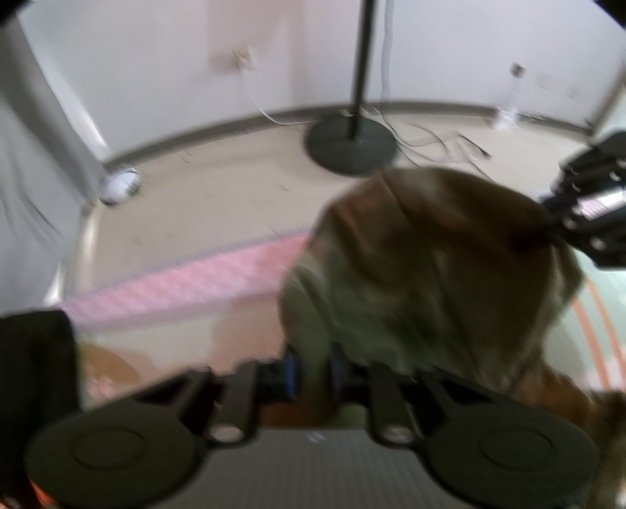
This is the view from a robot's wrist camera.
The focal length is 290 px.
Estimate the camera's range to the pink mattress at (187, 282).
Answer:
Close to 26.0cm.
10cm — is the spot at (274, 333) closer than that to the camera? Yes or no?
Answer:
No
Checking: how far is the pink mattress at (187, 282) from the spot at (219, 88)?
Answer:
About 85.8cm.
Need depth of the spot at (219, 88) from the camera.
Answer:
Estimated at 80.2cm.
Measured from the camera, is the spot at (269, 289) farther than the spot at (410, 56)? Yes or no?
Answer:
No
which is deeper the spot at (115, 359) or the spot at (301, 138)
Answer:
It would be the spot at (301, 138).
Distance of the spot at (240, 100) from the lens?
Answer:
The spot at (240, 100) sits about 87.1cm away.
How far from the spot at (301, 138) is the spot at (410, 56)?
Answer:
About 53.6cm.
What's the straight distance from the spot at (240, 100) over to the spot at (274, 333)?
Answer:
Estimated: 94.0cm.
